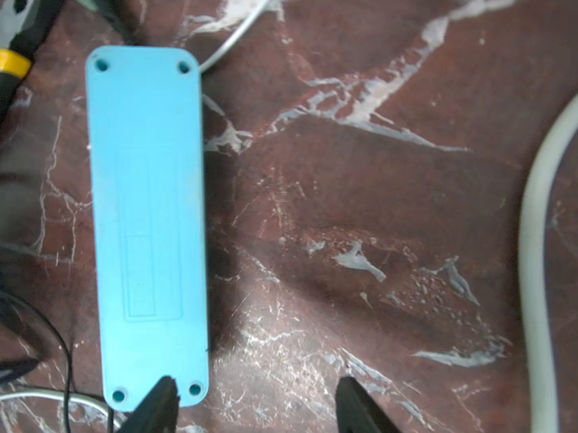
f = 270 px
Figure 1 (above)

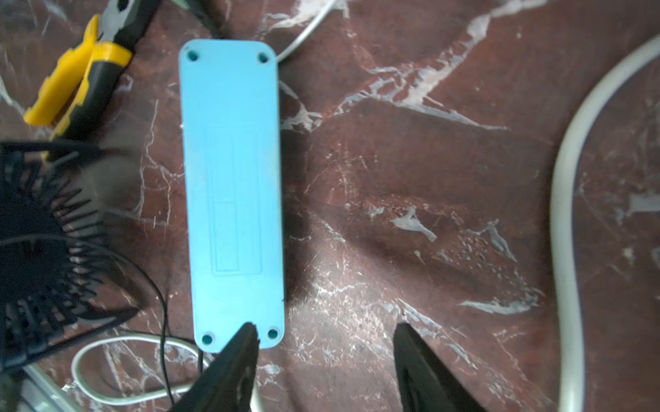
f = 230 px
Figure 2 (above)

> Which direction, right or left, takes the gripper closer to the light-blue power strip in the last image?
left
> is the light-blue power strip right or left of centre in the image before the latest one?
left
